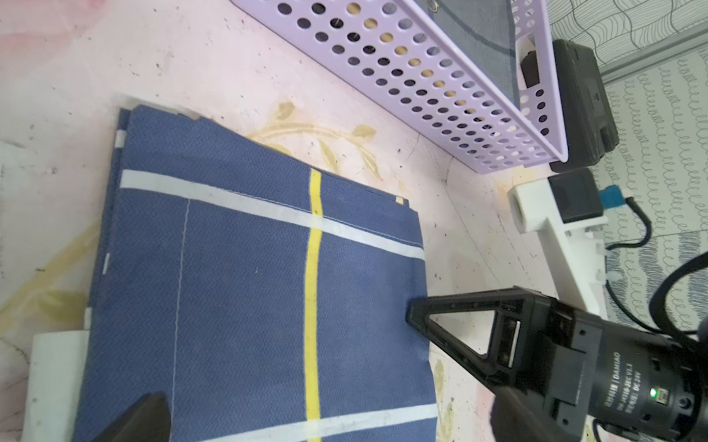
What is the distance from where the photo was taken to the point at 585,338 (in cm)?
20.6

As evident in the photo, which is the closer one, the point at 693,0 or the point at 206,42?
the point at 206,42

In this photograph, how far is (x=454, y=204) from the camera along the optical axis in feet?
1.14

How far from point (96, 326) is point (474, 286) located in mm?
306

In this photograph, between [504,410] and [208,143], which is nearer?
[504,410]

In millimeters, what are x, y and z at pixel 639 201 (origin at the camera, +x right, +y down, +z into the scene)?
(537, -35, 685)

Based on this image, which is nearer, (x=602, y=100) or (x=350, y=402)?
(x=350, y=402)

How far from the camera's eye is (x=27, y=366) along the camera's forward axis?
11.9cm

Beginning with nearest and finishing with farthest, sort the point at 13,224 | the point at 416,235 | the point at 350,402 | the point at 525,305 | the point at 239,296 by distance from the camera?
1. the point at 13,224
2. the point at 239,296
3. the point at 350,402
4. the point at 525,305
5. the point at 416,235

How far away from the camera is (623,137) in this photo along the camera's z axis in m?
0.72

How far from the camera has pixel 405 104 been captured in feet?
0.93

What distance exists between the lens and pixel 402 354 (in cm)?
25.0

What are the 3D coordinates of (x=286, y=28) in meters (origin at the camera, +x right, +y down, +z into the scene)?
(-0.045, -0.118, 0.221)

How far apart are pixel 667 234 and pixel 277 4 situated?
762 millimetres

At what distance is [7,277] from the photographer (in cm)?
12.0

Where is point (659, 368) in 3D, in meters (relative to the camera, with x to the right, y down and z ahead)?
(0.177, 0.081, 0.212)

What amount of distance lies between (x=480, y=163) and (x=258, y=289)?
274 mm

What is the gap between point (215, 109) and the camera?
7.45 inches

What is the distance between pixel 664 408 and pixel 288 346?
0.21m

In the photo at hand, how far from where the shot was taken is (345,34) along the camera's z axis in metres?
0.22

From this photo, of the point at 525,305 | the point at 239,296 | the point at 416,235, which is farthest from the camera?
the point at 416,235

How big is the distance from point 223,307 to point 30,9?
14.9 cm

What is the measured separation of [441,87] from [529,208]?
0.10m
